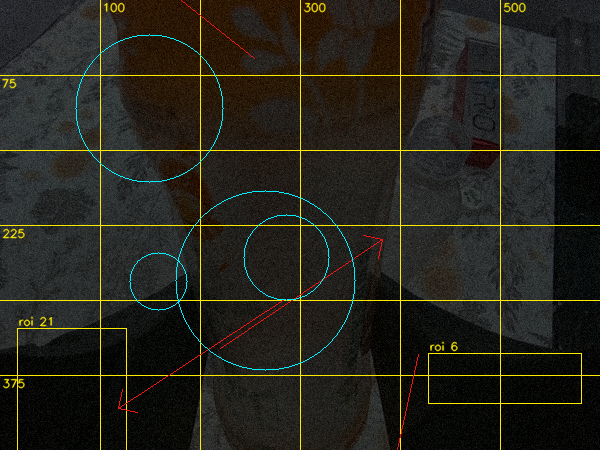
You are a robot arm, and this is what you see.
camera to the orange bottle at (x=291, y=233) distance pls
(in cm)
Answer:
7.9 cm
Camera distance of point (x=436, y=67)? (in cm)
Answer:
52.3 cm
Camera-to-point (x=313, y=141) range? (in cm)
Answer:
6.5 cm
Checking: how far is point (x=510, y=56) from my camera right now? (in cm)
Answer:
54.7 cm
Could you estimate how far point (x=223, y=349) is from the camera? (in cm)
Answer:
10.9 cm
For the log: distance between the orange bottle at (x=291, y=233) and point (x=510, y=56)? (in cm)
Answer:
62.8 cm
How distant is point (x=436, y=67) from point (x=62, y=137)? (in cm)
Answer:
49.9 cm
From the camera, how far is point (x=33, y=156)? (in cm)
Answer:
40.6 cm
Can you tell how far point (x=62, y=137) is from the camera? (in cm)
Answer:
42.1 cm
